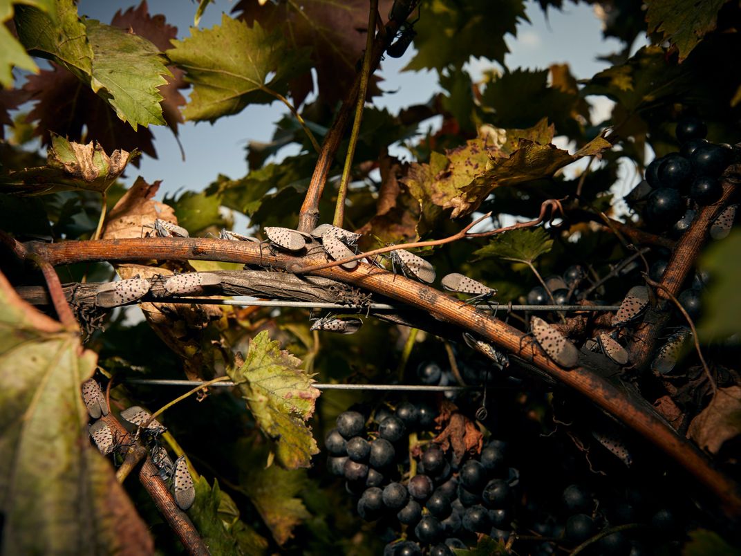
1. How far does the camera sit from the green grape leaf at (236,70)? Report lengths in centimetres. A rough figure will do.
35cm
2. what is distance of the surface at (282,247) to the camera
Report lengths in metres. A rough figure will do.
0.28m
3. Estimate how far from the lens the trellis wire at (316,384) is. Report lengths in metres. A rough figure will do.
0.29m
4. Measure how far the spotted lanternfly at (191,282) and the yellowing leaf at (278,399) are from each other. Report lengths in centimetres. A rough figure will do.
6cm
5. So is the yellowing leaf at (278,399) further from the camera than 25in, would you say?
No
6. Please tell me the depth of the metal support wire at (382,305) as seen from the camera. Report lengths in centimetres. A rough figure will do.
28cm
